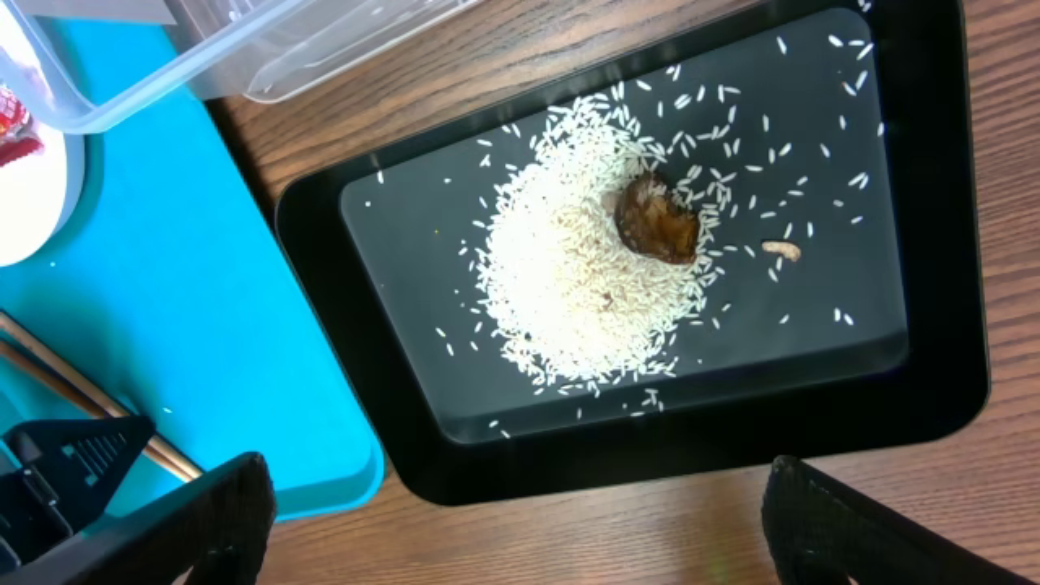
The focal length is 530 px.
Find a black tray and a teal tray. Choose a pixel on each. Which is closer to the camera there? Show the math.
Black tray: pixel (883, 387), depth ~ 24.7 cm
Teal tray: pixel (156, 293), depth ~ 32.0 cm
Depths: 24.7 < 32.0
Answer: black tray
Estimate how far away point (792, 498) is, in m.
0.09
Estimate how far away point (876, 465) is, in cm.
27.1
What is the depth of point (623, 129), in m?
0.23
